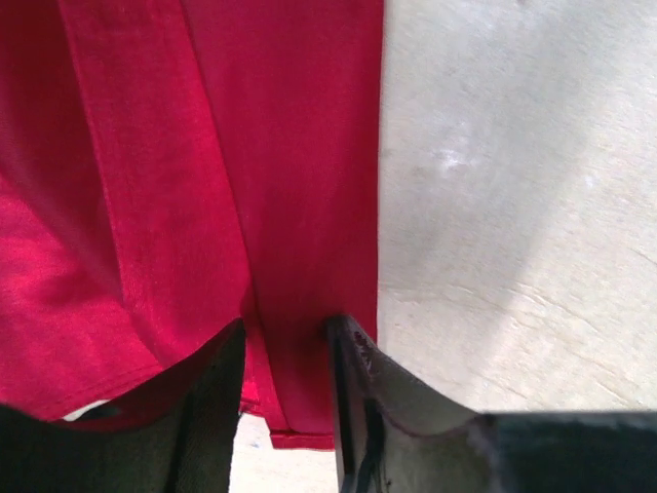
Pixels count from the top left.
1. Estimate how far from the lens pixel (586, 23) is. Measure in mm.
127 millimetres
2. how far away is pixel (63, 216) from the camera in this shot
Measure in mm.
142 millimetres
3. What's the camera depth reading for pixel (196, 69) (mm)?
127 millimetres
4. How far off is pixel (25, 51) from whoever took this picture (mm)?
121 millimetres
5. How far is pixel (548, 41) from where the picture was taken (mm)?
128 millimetres
